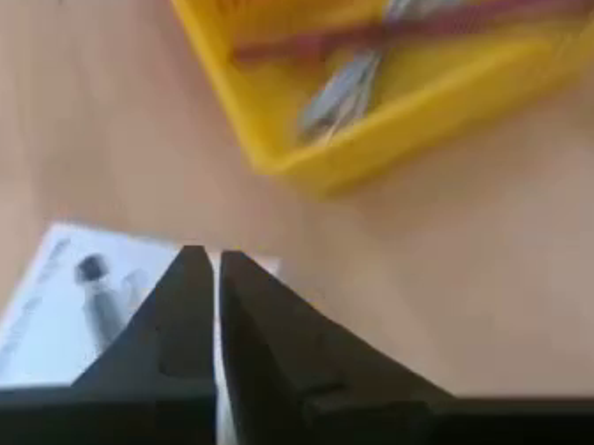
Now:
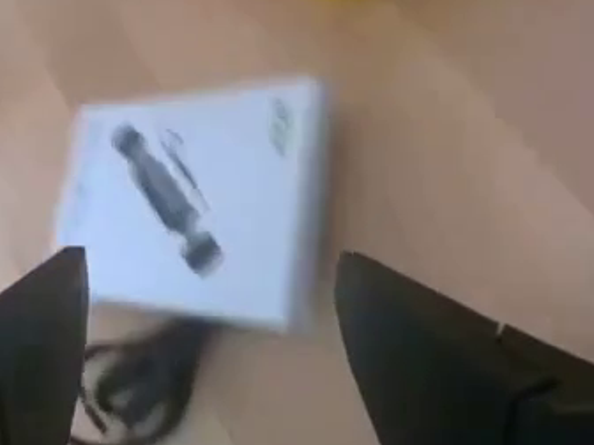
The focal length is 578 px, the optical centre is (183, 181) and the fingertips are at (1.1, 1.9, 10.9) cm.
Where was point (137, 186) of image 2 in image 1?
[88, 314]
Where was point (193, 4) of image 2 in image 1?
[182, 156]
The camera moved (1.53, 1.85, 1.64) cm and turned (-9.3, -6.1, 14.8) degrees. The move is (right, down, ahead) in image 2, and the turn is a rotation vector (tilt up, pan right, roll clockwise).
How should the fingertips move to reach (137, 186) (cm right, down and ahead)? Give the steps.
Same point in image 1: (88, 314)
Lens distortion: small
Without the rotation = (88, 314) rotated by (9.3, 6.1, -14.8) degrees = (175, 229)
Parallax in y = 229 - 186 = 43 px
Pixels from centre = 229 - 181 = 48 px
Depth = (focal length * move down - pixels from centre * move ahead) / parallax = (578 * 1.85 - 48 * 1.64) / 43 = (1069.3 - 78.72) / 43 = 990.58 / 43 = 23.0 cm
Right of the camera = (x - centre x) * depth / focal length = (137 - 183) * 23.0 / 578 = -1.8 cm
Down from the camera = (y - centre y) * depth / focal length = (186 - 181) * 23.0 / 578 = 0.2 cm
Offset = (right, down, depth) - fingertips = (-1.8, 0.2, 23.0) - (1.1, 1.9, 10.9) = (-2.9, -1.7, 12.1) cm
Between the fingers? no
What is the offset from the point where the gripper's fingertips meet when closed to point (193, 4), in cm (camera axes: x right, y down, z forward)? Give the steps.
Same point in image 1: (182, 156)
Lens distortion: small
Without the rotation = (182, 156) rotated by (9.3, 6.1, -14.8) degrees = (225, 54)
Parallax in y = 54 - 4 = 50 px
Pixels from centre = 54 - 181 = -127 px
Depth = (focal length * move down - pixels from centre * move ahead) / parallax = (578 * 1.85 - (-127) * 1.64) / 50 = (1069.3 - (-208.28)) / 50 = 1277.58 / 50 = 25.6 cm
Right of the camera = (x - centre x) * depth / focal length = (193 - 183) * 25.6 / 578 = 0.4 cm
Down from the camera = (y - centre y) * depth / focal length = (4 - 181) * 25.6 / 578 = -7.8 cm
Offset = (right, down, depth) - fingertips = (0.4, -7.8, 25.6) - (1.1, 1.9, 10.9) = (-0.7, -9.7, 14.7) cm
Between the fingers? no
